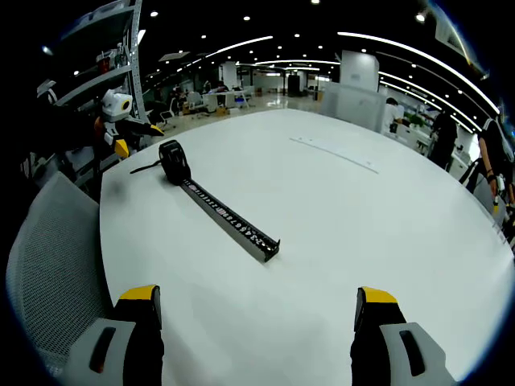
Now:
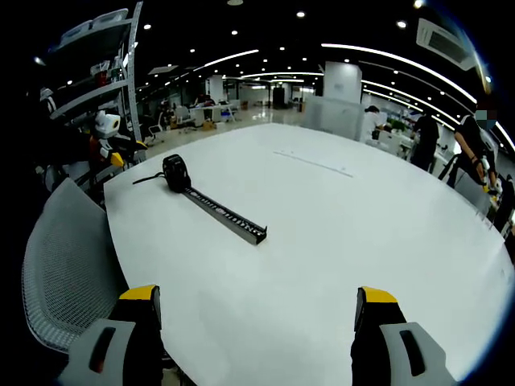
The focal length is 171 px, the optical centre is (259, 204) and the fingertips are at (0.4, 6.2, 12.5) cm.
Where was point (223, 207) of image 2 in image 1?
[225, 206]
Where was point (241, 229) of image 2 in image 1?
[245, 238]
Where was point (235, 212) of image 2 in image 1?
[239, 215]
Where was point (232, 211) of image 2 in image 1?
[235, 214]
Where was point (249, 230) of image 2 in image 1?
[255, 240]
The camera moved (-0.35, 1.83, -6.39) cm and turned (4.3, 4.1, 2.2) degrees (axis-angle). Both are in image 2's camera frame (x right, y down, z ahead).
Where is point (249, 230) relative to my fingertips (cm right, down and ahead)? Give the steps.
In image 1: (255, 240)
Lens distortion: small
Corrected for the turn = (255, 240) rotated by (-4.3, -4.1, -2.2) degrees = (244, 254)
Shift in y = 254 − 230 = 24 px
Pixels from centre = 254 − 204 = 50 px
Depth = (focal length × move down − pixels from centre × move ahead) / shift = (171 × 1.83 − 50 × (-6.39)) / 24 = (312.93 − (-319.5)) / 24 = 632.43 / 24 = 26.4 cm
Right of the camera = (x − centre x) × depth / focal length = (249 − 259) × 26.4 / 171 = -1.5 cm
Down from the camera = (y − centre y) × depth / focal length = (230 − 204) × 26.4 / 171 = 4.0 cm
From the fingertips = (right, down, depth) − fingertips = (-1.5, 4.0, 26.4) − (0.4, 6.2, 12.5) = (-1.9, -2.2, 13.9) cm
Between the fingers? no
